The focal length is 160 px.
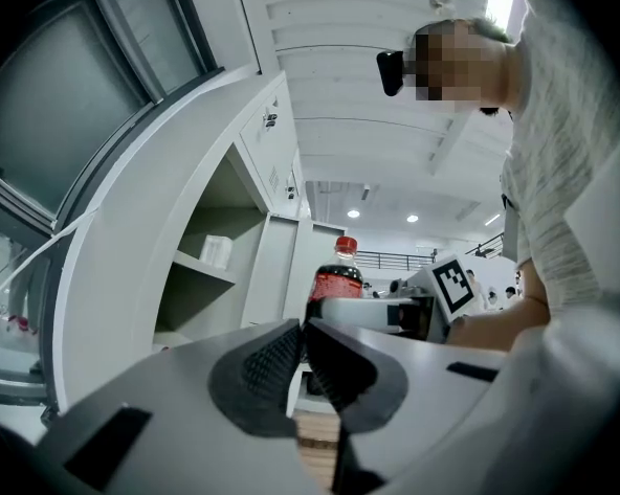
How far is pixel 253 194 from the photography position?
1.246ft

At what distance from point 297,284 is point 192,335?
0.34 m

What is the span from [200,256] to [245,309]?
0.560ft

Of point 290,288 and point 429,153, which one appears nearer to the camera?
point 290,288

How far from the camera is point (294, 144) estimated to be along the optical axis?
2.097 feet

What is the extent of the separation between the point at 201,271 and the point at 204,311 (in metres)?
0.18

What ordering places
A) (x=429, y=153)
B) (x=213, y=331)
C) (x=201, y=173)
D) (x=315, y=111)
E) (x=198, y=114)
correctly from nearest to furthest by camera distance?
(x=201, y=173) → (x=198, y=114) → (x=213, y=331) → (x=315, y=111) → (x=429, y=153)

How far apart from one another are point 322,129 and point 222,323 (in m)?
1.89

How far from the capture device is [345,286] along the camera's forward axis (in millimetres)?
166

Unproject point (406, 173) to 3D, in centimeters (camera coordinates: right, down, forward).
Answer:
(129.9, -98.3, 181.1)

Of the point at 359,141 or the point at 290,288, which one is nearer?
the point at 290,288

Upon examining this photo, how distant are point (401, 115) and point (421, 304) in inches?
74.31

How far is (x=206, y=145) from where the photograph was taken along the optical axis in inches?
7.71

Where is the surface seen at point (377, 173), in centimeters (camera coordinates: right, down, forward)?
(91.1, -99.2, 191.3)

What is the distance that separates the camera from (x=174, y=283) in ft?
1.33

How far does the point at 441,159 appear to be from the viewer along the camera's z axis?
4.568 ft

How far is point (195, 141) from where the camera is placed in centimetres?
20.5

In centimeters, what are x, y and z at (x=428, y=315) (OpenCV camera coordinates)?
(11.9, 6.8, 13.1)

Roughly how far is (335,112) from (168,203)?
5.773ft

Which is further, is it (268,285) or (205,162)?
(268,285)

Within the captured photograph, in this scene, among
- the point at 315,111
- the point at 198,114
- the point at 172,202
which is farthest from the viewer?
the point at 315,111

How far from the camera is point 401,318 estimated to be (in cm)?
13.8

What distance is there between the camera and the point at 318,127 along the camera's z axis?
1.45 meters
